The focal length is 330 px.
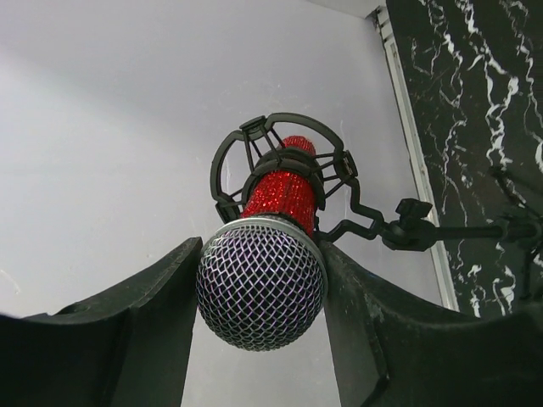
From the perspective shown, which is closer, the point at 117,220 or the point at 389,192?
the point at 117,220

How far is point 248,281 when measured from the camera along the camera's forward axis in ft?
0.36

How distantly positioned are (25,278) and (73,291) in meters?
0.04

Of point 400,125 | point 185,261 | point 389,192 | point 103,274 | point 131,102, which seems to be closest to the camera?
point 185,261

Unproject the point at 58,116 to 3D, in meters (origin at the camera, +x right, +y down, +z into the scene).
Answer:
(-0.209, -0.091, 0.332)

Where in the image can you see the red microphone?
(273,203)

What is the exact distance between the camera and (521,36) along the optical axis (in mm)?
412

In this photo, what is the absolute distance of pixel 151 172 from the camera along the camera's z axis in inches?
14.49

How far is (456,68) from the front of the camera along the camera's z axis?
481 mm

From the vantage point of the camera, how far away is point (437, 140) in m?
0.51

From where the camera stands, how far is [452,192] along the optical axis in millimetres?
495

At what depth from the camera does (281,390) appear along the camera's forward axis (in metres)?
0.39

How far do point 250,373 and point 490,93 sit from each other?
475 mm

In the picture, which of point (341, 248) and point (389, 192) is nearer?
point (341, 248)

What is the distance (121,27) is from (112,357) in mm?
425

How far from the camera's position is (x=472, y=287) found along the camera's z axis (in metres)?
0.48

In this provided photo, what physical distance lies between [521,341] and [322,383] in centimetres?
44.0

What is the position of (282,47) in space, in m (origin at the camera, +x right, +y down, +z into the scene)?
(0.027, -0.242, 0.505)

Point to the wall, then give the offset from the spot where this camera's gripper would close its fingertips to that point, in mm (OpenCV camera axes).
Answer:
(102,127), offset (-172, -102, 202)
